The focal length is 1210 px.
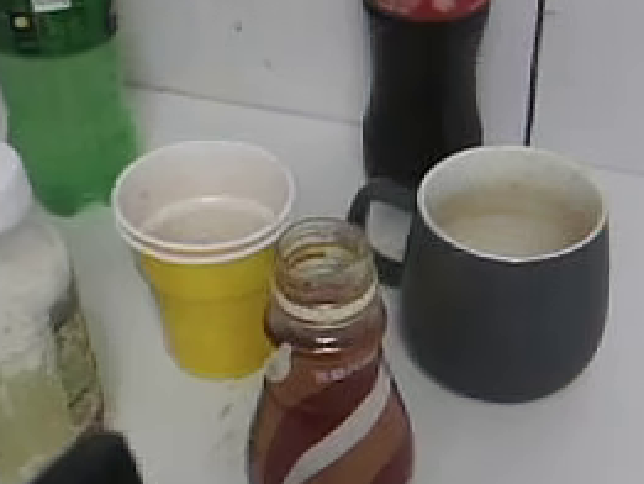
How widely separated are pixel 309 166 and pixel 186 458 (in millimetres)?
199

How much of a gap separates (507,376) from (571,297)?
0.045 meters

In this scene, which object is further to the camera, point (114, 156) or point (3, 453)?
point (114, 156)

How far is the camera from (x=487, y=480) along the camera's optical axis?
18.81 inches

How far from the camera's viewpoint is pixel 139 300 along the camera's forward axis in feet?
1.868

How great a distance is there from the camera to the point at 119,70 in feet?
1.938

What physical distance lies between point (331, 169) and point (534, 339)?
19.7 cm

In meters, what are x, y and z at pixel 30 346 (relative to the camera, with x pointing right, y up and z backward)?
(-0.099, -0.036, -0.435)

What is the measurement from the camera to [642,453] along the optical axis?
0.484 metres

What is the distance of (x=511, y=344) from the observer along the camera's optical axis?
48.0cm

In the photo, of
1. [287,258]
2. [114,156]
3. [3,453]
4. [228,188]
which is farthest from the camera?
[114,156]

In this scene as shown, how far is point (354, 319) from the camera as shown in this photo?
13.91 inches

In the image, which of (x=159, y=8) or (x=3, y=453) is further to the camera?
(x=159, y=8)

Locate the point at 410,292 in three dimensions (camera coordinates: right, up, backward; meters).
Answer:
(0.037, -0.021, -0.505)

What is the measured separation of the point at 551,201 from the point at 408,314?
0.079 metres

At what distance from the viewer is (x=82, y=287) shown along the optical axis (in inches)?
22.73

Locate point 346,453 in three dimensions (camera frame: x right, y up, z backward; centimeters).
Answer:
(0.8, -6.6, -37.6)

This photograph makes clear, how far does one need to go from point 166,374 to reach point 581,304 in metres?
0.181

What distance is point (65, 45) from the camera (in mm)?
556

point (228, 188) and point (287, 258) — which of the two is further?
point (228, 188)

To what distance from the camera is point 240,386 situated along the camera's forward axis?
524 millimetres

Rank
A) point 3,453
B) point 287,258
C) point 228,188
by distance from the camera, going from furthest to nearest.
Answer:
point 228,188 > point 3,453 > point 287,258

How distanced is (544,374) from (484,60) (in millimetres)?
195
